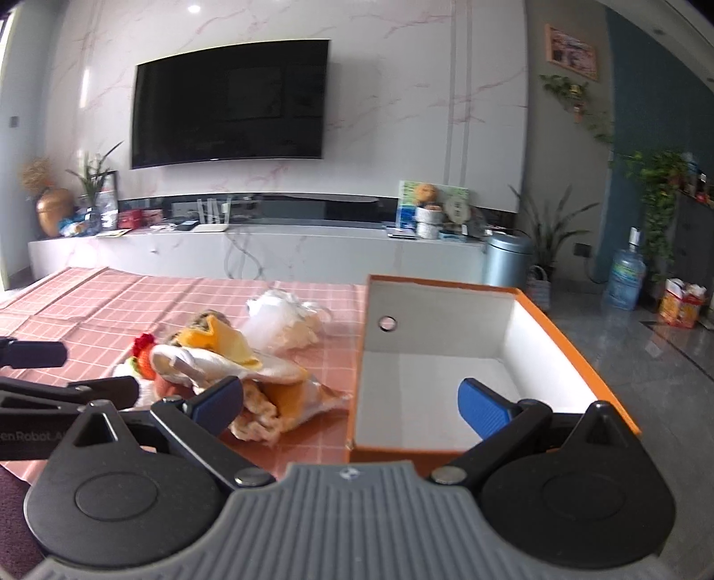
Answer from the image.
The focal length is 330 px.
sensor-to-spot at (180,115) distance: 151 cm
farther from lens, the spot at (262,227) or the spot at (110,348): the spot at (262,227)
measured distance the spot at (262,227) to the spot at (180,115): 86 cm
camera-to-spot at (577,136) distance: 163 cm
depth of the spot at (564,127): 162 cm
